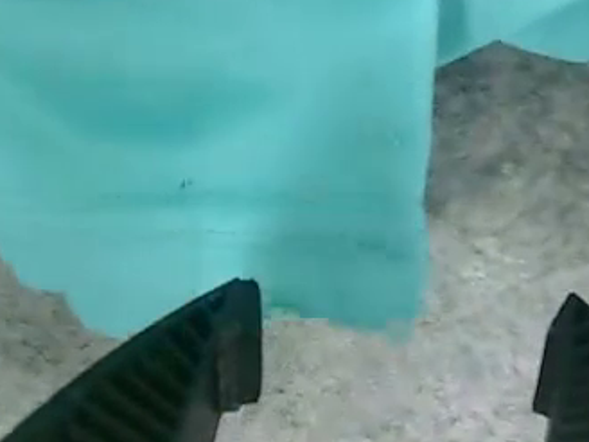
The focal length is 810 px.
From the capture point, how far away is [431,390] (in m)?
0.180

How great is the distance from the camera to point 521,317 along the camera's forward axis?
0.552 ft

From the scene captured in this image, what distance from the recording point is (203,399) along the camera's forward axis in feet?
0.365

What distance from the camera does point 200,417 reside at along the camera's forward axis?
0.109m

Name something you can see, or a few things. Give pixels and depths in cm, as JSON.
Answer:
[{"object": "teal cloth shirt", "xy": [210, 101], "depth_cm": 13.5}]

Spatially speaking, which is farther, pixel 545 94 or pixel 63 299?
pixel 63 299

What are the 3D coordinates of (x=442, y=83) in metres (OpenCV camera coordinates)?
(0.026, -0.024, 0.141)

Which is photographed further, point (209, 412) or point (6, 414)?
point (6, 414)

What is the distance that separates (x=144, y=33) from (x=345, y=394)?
0.307ft

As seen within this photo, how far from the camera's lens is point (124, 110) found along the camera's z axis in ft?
0.459

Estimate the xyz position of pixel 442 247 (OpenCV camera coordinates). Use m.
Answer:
(0.029, 0.005, 0.160)

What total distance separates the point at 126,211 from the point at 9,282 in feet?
0.101

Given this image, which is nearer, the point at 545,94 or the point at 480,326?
the point at 545,94

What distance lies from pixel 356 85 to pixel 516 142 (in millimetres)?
34

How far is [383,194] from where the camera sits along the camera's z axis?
15.0 cm

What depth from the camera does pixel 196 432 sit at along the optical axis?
0.106 meters

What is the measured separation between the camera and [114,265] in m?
0.164

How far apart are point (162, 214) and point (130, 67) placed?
0.114ft
